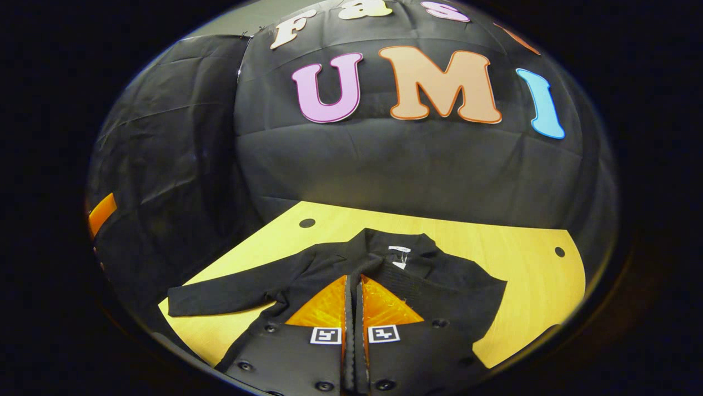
Which one's nearer, the black long-sleeved garment seen at (441, 286) or the surface at (406, 184)? Tell me briefly.
Answer: Looks like the black long-sleeved garment seen at (441, 286).
How far do you reckon the surface at (406, 194) is from the black long-sleeved garment seen at (441, 286), in centimetres? Tell me briefly.
Answer: Just about 39.5 cm.
Say the depth of the surface at (230, 124). Report lengths in centimetres. Tell me briefly.
Answer: 76.9 cm or so.
Which sits further from the lens, the surface at (362, 241) or the surface at (345, 97)? Answer in a sentence.
Answer: It would be the surface at (345, 97).
Tell me the distance from the camera to the surface at (406, 194). Report lengths in centimetres. Answer in a sentence.
Answer: I'd estimate 61.4 cm.
Using depth, how far is the surface at (469, 130) from the surface at (350, 182), in centimetres? Tell me briefly.
Answer: Roughly 46.3 cm in a straight line.
How far away does the surface at (469, 130) sit from the point where this was shot, in centimetres? Tell me briefly.
Answer: Depth: 43.9 cm.
How far is the surface at (406, 184) located from the surface at (345, 97), in centimetres? Tell me briefly.
Answer: About 39.9 cm, straight-line.
